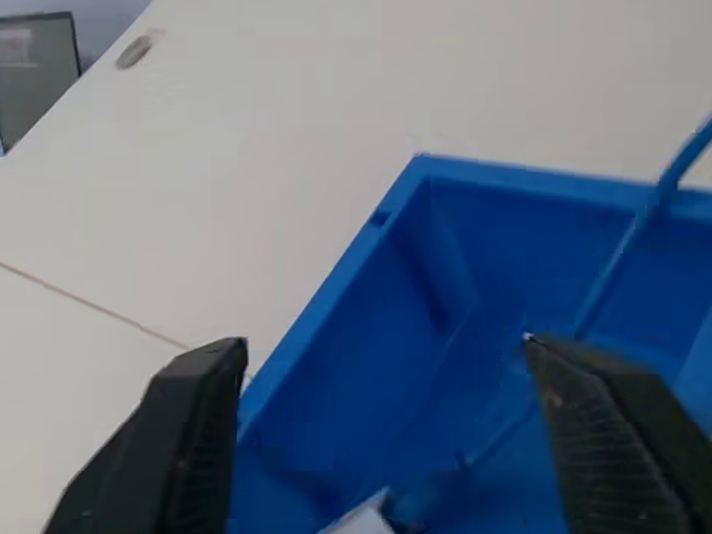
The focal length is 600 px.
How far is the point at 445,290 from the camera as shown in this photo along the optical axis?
0.26 m

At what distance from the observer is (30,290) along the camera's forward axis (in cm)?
48.6

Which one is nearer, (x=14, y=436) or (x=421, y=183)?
(x=421, y=183)

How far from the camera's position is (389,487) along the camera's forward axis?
0.706 feet

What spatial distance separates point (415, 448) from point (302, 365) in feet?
0.23

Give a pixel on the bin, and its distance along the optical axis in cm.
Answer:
[319, 332], 20.7 cm

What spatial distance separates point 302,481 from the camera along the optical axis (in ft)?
0.70

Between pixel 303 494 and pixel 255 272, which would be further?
pixel 255 272

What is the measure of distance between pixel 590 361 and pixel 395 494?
164 millimetres

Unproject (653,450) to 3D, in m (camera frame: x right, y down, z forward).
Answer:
(0.033, 0.020, 0.066)

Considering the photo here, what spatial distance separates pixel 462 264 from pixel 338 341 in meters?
0.07

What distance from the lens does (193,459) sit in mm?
66

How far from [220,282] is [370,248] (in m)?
0.20

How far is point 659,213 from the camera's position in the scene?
6.99 inches

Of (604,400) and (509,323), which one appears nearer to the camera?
(604,400)

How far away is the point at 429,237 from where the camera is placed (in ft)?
0.79

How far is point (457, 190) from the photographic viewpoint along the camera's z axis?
22.7 centimetres

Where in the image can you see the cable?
[694,150]

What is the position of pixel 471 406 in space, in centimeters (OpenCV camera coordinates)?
(4.7, 5.8, 24.5)
